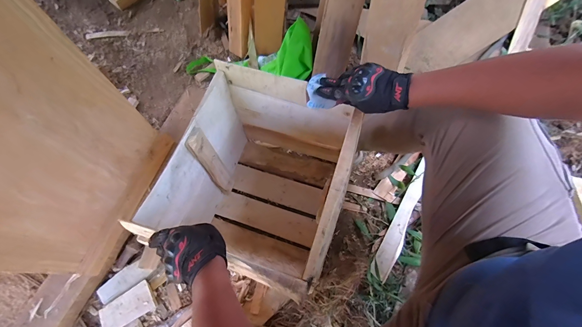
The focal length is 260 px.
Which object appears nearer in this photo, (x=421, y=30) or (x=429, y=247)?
(x=429, y=247)

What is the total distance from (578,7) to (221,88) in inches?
53.95

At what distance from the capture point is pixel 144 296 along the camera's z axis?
77.6 centimetres

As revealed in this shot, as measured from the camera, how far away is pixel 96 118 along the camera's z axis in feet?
2.09

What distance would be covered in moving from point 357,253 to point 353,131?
0.42 metres

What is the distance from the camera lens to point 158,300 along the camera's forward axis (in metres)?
0.78

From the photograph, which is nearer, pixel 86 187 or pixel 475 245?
pixel 475 245

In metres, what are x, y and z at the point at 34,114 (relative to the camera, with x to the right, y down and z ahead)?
(-0.491, -0.094, 0.500)

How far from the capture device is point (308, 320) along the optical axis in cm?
72.8

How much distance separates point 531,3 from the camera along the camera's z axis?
0.89 m

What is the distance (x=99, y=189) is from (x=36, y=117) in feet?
0.79

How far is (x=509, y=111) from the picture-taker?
38.8cm

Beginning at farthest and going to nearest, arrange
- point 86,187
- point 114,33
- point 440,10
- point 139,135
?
point 114,33, point 440,10, point 139,135, point 86,187

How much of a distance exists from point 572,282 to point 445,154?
291 mm

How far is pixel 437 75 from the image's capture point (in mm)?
438

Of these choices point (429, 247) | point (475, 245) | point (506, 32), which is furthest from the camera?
point (506, 32)

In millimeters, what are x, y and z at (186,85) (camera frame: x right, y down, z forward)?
(-456, -342, 1142)

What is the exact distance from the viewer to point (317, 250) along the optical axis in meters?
0.48

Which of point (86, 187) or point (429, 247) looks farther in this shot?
point (86, 187)

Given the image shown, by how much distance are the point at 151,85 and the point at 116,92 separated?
0.53 metres

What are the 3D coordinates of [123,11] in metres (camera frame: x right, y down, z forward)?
(-0.891, -0.807, 1.384)

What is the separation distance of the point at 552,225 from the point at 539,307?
0.26 metres

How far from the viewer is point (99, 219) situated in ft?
2.37
